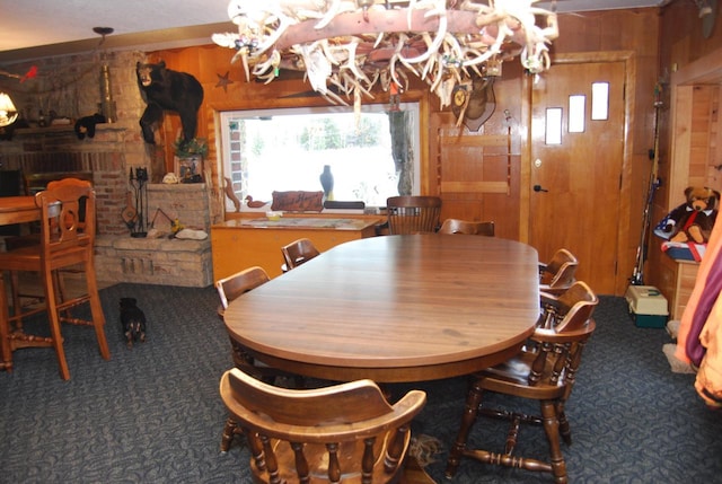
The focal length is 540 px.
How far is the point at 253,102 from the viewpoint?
539cm

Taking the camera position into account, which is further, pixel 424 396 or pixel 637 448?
pixel 637 448

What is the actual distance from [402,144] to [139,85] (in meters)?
2.76

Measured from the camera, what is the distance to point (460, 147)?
4887 millimetres

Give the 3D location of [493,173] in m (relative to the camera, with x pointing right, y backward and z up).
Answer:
(1.20, -4.83, 0.62)

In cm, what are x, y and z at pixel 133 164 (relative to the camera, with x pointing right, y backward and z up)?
(-243, -571, 83)

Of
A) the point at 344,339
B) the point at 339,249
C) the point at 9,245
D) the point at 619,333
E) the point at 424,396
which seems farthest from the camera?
the point at 9,245

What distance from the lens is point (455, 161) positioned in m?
4.93

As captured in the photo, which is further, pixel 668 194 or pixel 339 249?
pixel 668 194

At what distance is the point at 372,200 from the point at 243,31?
3.51 meters

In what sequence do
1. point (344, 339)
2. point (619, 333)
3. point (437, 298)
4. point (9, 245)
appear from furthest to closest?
point (9, 245) > point (619, 333) > point (437, 298) > point (344, 339)

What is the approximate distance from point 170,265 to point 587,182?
4044 millimetres

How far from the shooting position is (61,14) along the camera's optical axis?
403 centimetres

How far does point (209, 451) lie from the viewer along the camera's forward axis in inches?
95.3

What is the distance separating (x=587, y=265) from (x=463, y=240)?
198 cm

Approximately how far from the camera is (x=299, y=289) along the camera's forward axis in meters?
2.26

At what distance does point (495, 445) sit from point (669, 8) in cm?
365

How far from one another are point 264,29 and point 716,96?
344 cm

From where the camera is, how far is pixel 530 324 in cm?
178

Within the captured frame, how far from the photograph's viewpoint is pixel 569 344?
195 cm

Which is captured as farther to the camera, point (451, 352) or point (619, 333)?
point (619, 333)

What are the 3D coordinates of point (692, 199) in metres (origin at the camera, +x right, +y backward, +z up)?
(2.22, -3.59, 0.29)

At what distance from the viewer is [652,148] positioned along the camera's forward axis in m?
4.44
